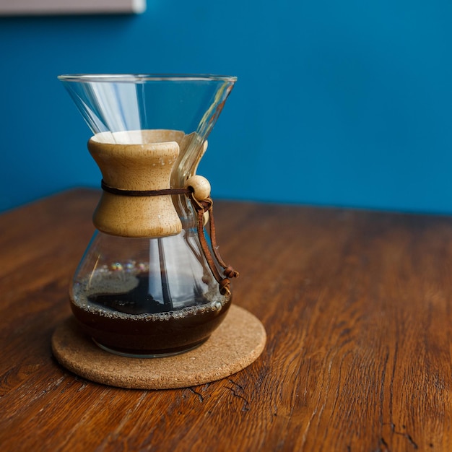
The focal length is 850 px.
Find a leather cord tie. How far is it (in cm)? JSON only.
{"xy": [200, 228], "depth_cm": 65.0}
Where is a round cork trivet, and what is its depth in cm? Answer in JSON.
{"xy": [164, 370], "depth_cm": 64.1}
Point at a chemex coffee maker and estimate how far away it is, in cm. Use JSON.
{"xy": [154, 241], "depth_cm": 64.4}
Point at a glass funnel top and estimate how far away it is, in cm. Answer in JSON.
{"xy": [149, 102], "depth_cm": 61.9}
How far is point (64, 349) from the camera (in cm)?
67.4
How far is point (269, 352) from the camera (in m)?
0.694
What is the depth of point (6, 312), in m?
0.774
